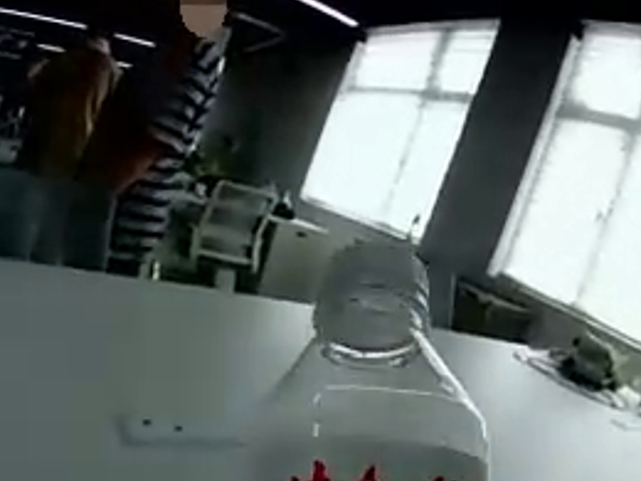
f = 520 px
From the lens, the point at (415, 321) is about 0.13 meters away.
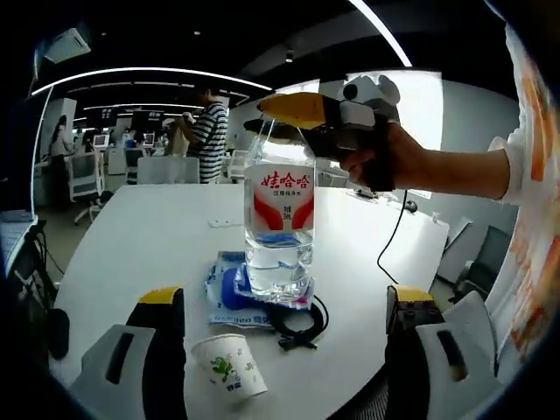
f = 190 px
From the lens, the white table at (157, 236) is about 0.42 meters away.
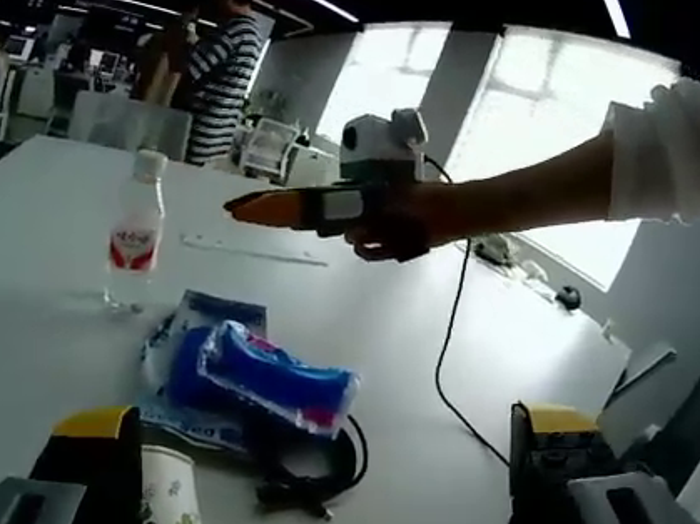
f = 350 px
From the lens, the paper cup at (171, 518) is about 0.13 meters away.
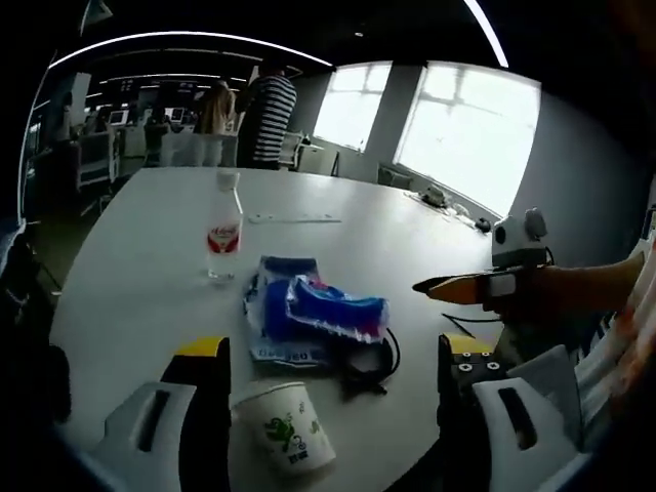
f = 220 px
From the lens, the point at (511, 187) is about 1.68 meters away.
